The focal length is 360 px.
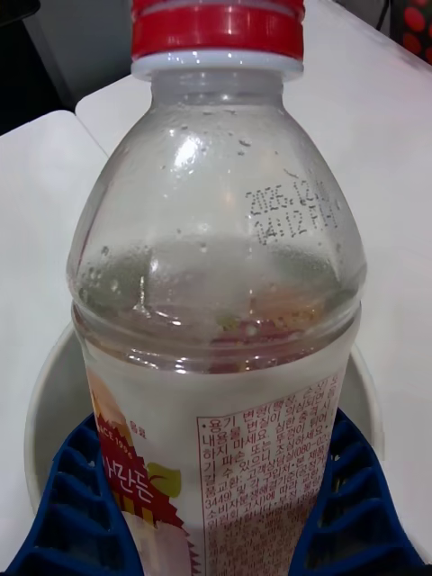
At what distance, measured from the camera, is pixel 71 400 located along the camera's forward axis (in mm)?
250

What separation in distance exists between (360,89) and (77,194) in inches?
21.73

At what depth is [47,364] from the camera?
0.23m

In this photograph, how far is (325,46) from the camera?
71.5cm

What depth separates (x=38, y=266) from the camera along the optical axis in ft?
1.70

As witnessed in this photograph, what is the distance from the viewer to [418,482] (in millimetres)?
377

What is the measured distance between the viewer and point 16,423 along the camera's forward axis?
1.375 feet

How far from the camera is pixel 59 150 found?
2.073ft

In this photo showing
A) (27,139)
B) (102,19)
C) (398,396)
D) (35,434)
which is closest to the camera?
(35,434)

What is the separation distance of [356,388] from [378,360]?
0.25 metres

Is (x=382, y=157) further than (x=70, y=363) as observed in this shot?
Yes

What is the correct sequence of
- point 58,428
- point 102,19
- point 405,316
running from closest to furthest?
point 58,428 < point 405,316 < point 102,19

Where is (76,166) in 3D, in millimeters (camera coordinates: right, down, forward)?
(-236, -217, 614)

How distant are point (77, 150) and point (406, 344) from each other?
2.011 ft

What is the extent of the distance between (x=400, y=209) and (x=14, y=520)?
2.107 ft

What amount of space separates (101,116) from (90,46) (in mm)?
864

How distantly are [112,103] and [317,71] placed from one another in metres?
0.41

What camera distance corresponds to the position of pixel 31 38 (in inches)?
47.67

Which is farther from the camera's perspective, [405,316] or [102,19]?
[102,19]

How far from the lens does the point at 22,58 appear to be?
1220 millimetres

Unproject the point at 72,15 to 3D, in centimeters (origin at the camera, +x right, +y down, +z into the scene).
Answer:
(-47.5, -93.4, 118.6)

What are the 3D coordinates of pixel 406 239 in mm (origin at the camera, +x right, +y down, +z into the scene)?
(282, -74, 510)

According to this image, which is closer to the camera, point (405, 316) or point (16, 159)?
point (405, 316)
